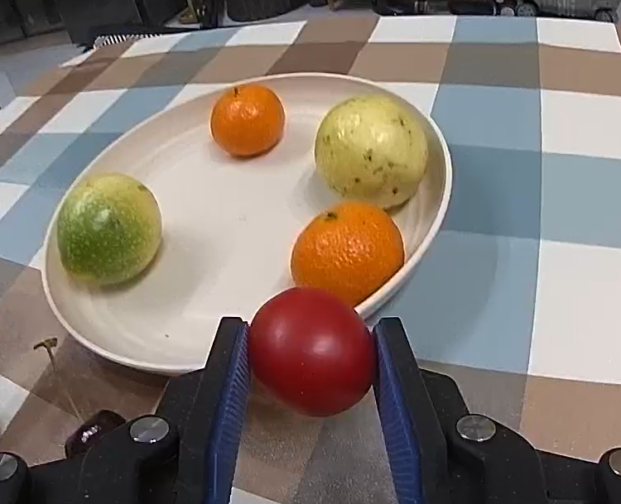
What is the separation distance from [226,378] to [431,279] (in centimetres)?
14.4

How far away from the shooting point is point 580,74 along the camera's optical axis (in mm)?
305

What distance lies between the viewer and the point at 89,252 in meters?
0.218

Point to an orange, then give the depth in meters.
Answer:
(347, 252), 0.187 meters

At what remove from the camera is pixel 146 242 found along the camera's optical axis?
23.3 cm

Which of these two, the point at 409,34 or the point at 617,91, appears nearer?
the point at 617,91

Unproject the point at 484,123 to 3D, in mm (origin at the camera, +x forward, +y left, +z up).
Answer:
(286, -105, 76)

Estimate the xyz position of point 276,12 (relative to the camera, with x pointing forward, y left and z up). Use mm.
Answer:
(1931, 143, 984)

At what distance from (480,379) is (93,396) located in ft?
0.534

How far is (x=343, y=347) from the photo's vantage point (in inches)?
4.33

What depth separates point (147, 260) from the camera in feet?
0.784

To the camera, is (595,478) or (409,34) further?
(409,34)

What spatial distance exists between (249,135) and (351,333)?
197mm

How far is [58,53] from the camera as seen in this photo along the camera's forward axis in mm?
2225

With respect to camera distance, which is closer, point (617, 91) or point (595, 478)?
point (595, 478)

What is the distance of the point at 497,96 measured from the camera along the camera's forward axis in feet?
0.994

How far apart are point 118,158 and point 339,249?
0.561 feet

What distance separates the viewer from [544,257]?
0.211m
